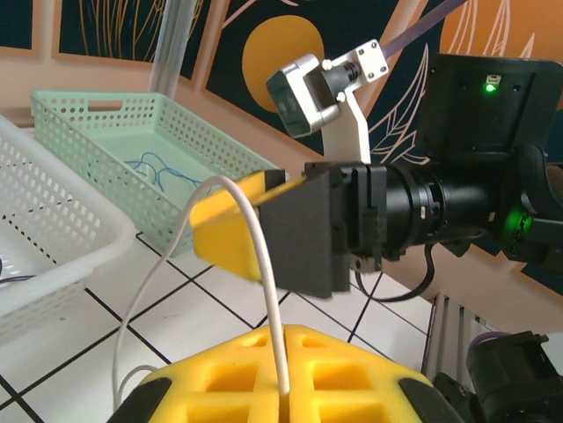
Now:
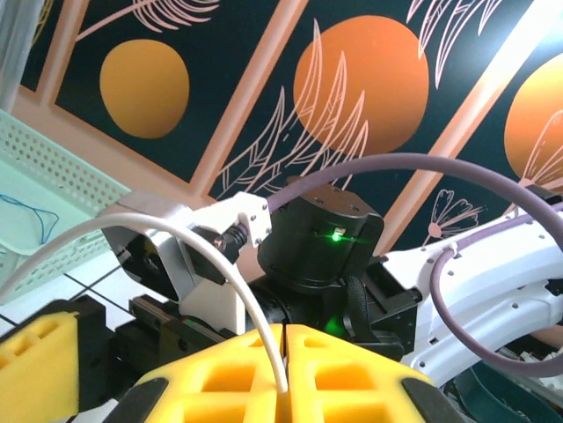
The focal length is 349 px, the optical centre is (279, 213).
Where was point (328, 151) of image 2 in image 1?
hidden
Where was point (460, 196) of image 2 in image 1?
out of view
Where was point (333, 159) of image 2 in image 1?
hidden
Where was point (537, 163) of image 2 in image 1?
out of view
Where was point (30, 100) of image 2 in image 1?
[186, 87]
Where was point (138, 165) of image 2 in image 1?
[275, 140]
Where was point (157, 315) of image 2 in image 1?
moved
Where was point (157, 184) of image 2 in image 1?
[293, 158]
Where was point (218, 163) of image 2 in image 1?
hidden
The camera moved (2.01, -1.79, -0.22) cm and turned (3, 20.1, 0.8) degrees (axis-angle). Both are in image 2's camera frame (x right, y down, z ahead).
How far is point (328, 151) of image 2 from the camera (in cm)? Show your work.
Match in image 1: hidden, so can't triangulate
Depth: about 62.6 cm
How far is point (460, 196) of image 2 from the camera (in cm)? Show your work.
Match in image 1: out of view, so can't triangulate
Depth: about 61.1 cm
